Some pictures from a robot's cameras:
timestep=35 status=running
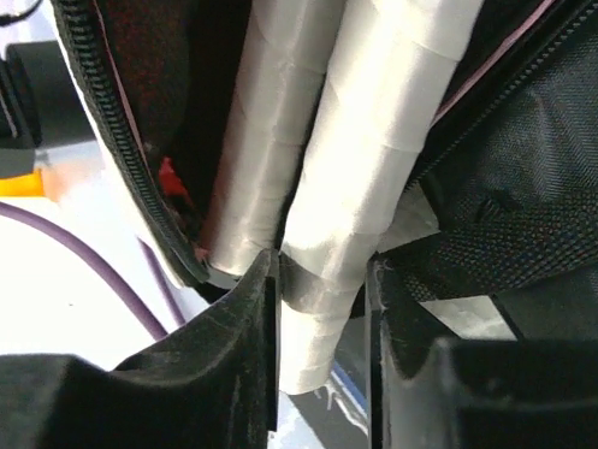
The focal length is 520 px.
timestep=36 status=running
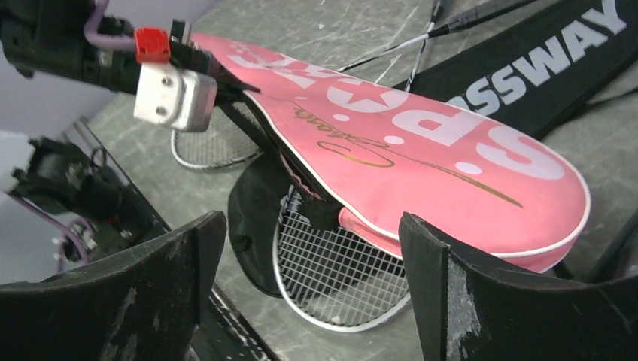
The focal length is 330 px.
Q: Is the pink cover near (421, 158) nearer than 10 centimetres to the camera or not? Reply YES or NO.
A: NO
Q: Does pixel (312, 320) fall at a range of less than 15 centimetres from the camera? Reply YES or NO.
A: NO
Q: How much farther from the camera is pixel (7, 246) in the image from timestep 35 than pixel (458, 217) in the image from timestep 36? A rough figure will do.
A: 49 centimetres
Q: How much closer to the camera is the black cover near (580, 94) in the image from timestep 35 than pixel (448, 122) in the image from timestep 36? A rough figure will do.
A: 22 centimetres
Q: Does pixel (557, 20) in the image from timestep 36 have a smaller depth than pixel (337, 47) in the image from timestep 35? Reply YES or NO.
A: NO
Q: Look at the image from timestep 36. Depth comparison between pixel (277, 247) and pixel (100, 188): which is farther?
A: pixel (100, 188)
